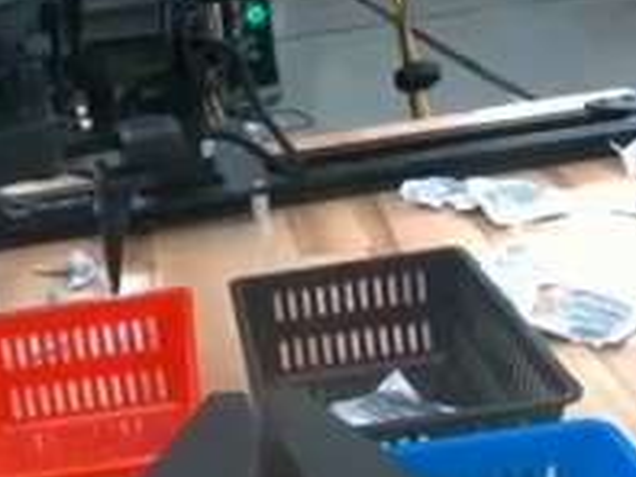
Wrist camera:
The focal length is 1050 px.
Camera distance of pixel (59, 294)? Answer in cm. Somewhere near 64.9 cm.
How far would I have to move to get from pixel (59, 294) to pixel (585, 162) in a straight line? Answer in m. Best guess: 0.392 m.
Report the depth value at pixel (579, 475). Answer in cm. The camera is 35.0 cm from pixel (579, 475).
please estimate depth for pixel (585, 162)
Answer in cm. Close to 79.1 cm.
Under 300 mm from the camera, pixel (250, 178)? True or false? false
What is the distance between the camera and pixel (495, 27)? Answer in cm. It's 377.2 cm away.
